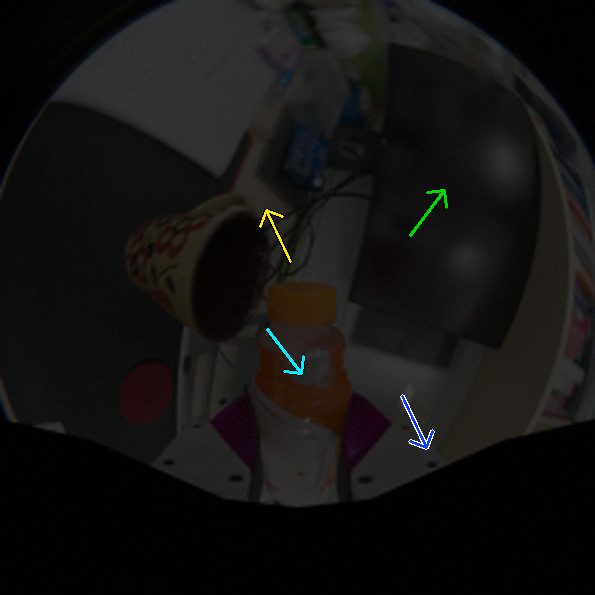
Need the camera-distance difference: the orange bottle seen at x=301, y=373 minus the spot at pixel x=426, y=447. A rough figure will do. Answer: ~32 millimetres.
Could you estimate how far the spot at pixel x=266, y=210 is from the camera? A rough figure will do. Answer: ~356 millimetres.
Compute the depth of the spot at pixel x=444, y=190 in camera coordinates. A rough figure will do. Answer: ~277 millimetres.
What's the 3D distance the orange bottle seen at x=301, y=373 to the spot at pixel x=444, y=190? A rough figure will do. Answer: ~348 millimetres.
